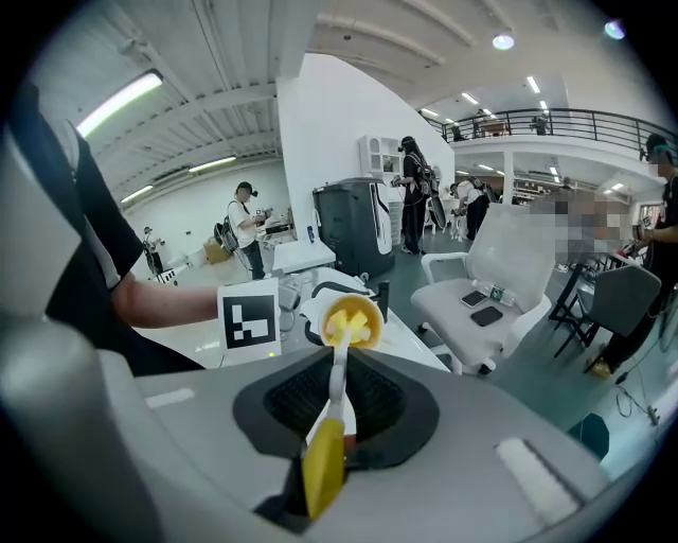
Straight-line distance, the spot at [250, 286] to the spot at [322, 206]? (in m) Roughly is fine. 1.60 meters
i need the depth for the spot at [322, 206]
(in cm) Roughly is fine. 160 centimeters
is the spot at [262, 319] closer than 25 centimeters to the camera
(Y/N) Y
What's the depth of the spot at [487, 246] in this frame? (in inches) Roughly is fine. 26 inches
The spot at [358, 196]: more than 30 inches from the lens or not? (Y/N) Y
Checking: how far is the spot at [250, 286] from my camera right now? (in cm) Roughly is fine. 14 centimeters
